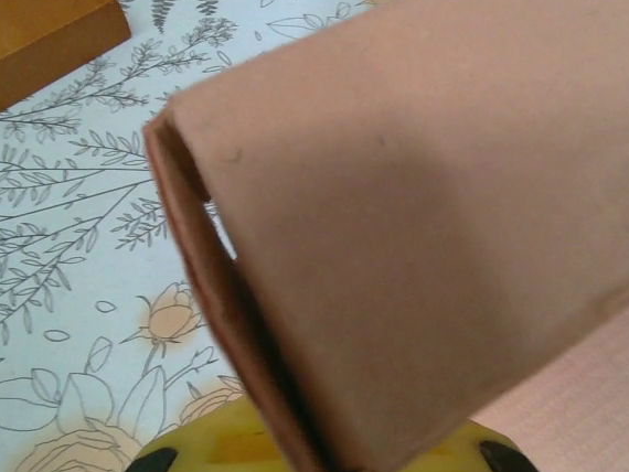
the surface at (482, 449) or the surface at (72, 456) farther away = surface at (72, 456)
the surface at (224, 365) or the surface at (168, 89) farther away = surface at (168, 89)
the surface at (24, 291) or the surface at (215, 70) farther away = surface at (215, 70)
